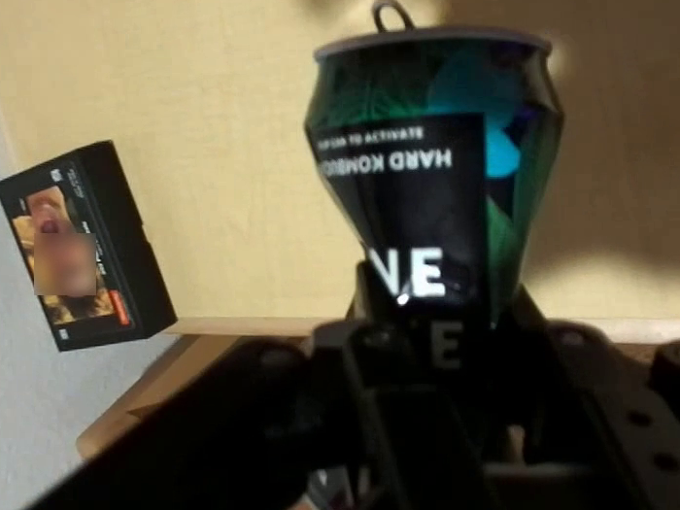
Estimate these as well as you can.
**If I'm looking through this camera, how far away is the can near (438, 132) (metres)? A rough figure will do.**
approx. 0.13 metres

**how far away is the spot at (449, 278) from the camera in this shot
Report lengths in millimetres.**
approx. 138 millimetres

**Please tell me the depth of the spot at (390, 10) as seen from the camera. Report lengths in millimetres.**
approx. 517 millimetres

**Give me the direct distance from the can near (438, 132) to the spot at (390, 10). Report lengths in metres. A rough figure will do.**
approx. 0.42 metres

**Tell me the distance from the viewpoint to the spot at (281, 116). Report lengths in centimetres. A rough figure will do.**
approx. 59 centimetres

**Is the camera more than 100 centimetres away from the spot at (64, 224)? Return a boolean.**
false

